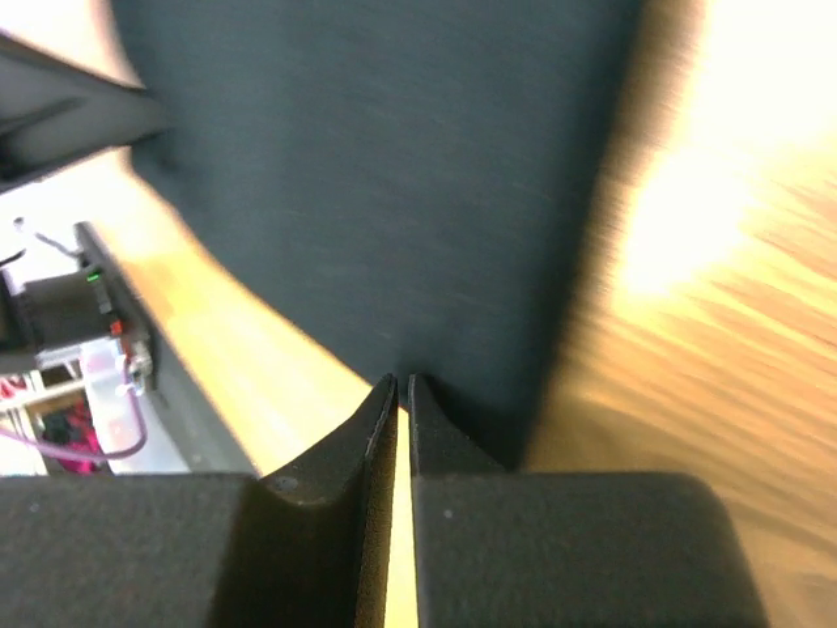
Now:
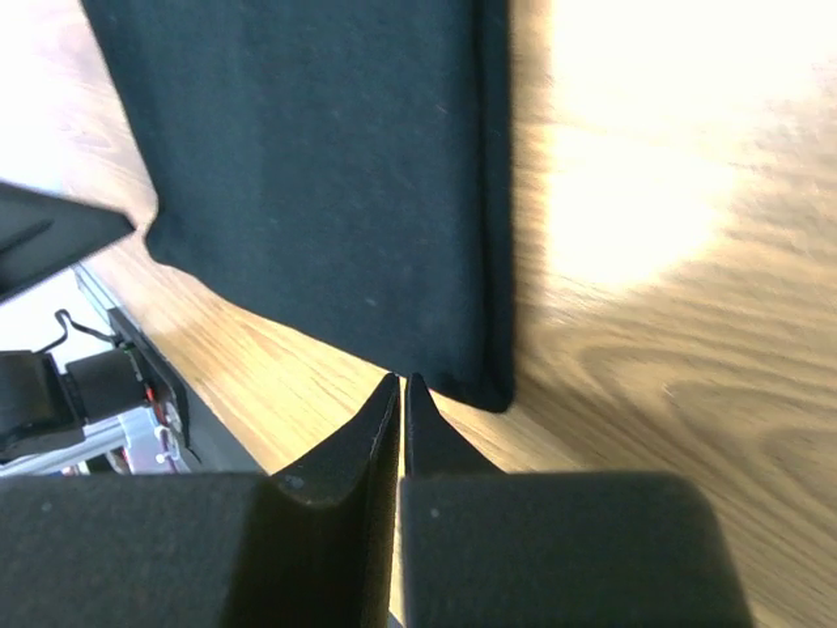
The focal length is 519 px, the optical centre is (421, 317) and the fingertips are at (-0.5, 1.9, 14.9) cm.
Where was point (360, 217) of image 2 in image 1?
[392, 244]
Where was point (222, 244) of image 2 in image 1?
[221, 200]
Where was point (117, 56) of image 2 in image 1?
out of view
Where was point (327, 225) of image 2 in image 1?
[350, 237]
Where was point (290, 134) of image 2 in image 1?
[326, 120]
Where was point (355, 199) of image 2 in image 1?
[389, 222]
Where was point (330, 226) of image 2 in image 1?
[353, 239]
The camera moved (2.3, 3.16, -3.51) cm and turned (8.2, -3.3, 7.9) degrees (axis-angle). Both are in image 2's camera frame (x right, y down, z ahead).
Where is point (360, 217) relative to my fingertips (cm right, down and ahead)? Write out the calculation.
In image 1: (392, 244)
Lens distortion: small
Corrected for the turn = (392, 244) rotated by (-8.2, 3.3, -7.9) degrees = (417, 321)
Parallax in y = 321 - 217 = 104 px
Pixels from centre = 321 - 317 = 4 px
Depth = (focal length * move down - pixels from centre * move ahead) / parallax = (519 * 3.16 - 4 * (-3.51)) / 104 = (1640.04 - (-14.04)) / 104 = 1654.08 / 104 = 15.9 cm
Right of the camera = (x - centre x) * depth / focal length = (360 - 421) * 15.9 / 519 = -1.9 cm
Down from the camera = (y - centre y) * depth / focal length = (217 - 317) * 15.9 / 519 = -3.1 cm
Offset = (right, down, depth) - fingertips = (-1.9, -3.1, 15.9) - (-0.5, 1.9, 14.9) = (-1.4, -5.0, 1.0) cm
Would the fingertips close on that exact spot? no
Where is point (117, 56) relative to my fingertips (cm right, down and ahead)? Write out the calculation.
In image 1: out of view, so can't triangulate
Estimated depth: about 27.2 cm
Right of the camera: about -16.2 cm
Down from the camera: about -13.9 cm
Offset = (right, down, depth) - fingertips = (-16.2, -13.9, 27.2) - (-0.5, 1.9, 14.9) = (-15.7, -15.8, 12.3) cm
Would the fingertips close on that exact spot? no
